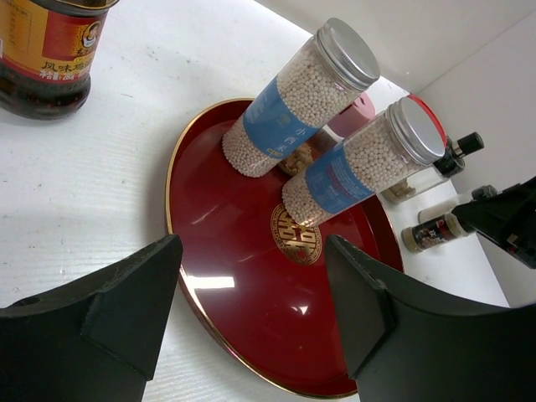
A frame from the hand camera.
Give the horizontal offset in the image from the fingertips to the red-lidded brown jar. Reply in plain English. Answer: 11.2 centimeters to the left, approximately.
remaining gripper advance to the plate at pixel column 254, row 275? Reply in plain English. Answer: About 5.3 centimeters along the axis.
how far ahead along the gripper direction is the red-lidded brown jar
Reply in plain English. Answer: Roughly 10.2 centimeters.
